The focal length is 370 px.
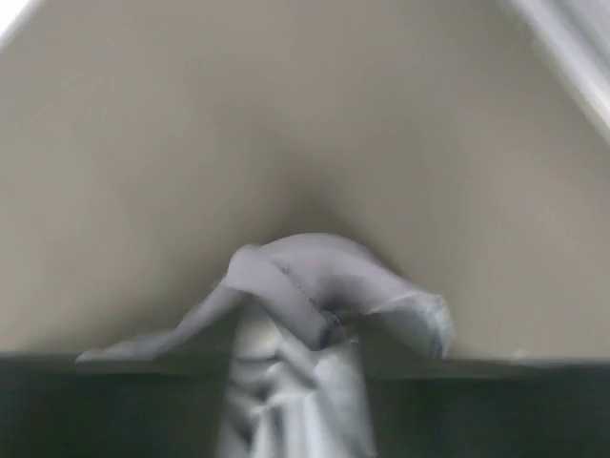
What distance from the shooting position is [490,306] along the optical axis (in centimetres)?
25.5

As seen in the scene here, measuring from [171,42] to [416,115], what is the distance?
7.83 inches

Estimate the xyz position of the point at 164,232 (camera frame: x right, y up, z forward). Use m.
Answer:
(-0.116, 0.000, 0.307)

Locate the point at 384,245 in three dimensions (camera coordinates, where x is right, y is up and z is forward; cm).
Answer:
(5.7, -1.0, 26.7)

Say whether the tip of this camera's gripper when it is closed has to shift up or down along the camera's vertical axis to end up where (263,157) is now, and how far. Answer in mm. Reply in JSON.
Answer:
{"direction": "up", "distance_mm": 76}

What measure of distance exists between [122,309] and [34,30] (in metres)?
0.254

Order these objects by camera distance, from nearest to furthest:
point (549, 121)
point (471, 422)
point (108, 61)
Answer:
point (471, 422) < point (549, 121) < point (108, 61)

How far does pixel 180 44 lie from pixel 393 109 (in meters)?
0.174

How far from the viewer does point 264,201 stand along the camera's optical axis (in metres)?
0.285

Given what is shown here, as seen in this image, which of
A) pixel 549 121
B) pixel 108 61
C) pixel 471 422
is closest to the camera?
pixel 471 422

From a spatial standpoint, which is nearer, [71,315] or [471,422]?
[471,422]

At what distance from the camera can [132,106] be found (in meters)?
0.305

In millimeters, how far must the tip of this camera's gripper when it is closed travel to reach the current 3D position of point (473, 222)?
158

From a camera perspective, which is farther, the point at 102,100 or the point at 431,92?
the point at 102,100

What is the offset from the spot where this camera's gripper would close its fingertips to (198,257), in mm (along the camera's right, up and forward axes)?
(-82, 0, 152)

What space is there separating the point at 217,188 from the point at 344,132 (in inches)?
4.21

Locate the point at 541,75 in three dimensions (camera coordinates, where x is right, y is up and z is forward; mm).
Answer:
(152, 100, 236)

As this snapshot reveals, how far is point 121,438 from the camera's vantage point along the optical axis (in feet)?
0.213

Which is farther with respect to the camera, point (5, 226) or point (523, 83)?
point (5, 226)

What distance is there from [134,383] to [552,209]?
0.262 metres

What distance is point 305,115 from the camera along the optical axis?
0.273m

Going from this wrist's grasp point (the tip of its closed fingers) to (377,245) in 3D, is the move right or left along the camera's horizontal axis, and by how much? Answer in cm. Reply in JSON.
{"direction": "right", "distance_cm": 5.6}

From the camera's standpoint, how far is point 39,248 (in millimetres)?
339

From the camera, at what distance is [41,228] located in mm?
337

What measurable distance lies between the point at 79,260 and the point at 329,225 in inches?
8.95

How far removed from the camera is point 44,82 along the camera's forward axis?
323mm

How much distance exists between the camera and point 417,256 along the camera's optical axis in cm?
26.2
